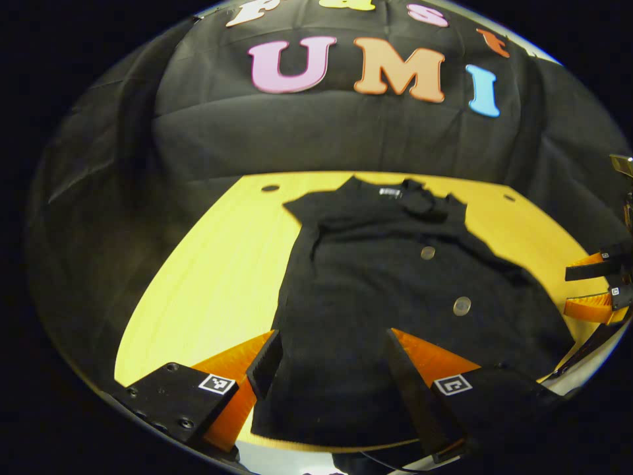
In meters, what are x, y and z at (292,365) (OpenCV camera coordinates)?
(-0.024, 0.129, 0.153)

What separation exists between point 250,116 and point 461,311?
0.780 meters

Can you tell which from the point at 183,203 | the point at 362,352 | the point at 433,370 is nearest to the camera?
the point at 433,370

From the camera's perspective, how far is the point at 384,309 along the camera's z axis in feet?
0.652

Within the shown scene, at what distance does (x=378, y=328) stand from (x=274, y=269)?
16.0 cm

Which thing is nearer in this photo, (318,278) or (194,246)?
(318,278)

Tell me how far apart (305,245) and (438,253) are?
0.618ft

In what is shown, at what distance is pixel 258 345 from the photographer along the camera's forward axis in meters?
0.108

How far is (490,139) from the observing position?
54.8cm

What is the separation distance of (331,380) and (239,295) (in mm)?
158

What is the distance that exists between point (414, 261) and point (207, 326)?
27.4 cm

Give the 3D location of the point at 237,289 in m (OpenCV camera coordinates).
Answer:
(-0.102, 0.075, 0.247)

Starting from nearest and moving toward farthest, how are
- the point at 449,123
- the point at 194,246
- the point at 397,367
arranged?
the point at 397,367 → the point at 194,246 → the point at 449,123

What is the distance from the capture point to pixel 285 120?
58.6 cm

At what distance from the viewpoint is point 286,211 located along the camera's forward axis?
41.5 cm

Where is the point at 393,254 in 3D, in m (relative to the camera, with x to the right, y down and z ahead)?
(0.103, 0.026, 0.267)

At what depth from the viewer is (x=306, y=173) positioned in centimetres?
64.1

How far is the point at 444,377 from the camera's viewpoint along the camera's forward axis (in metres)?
0.059

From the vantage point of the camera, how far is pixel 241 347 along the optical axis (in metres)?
0.102

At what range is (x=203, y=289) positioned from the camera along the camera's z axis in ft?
0.811

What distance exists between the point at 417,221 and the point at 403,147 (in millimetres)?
484

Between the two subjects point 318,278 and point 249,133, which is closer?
point 318,278

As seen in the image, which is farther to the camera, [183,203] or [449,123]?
[183,203]
